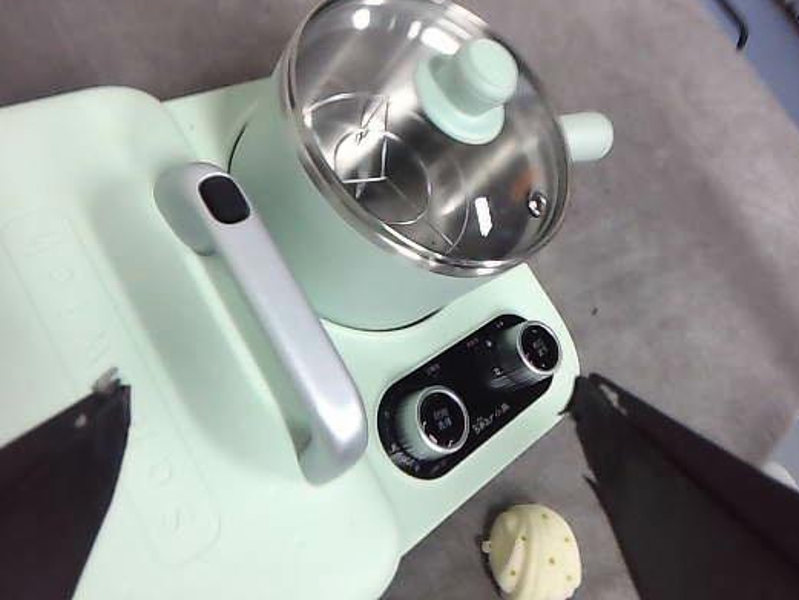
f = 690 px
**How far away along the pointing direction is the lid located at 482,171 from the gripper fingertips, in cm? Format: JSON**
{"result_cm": 24.2}

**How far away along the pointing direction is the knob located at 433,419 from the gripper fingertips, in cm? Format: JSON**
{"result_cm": 18.3}

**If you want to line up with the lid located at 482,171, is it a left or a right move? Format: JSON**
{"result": "right"}

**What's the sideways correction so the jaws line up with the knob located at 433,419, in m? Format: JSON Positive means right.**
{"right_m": 0.037}

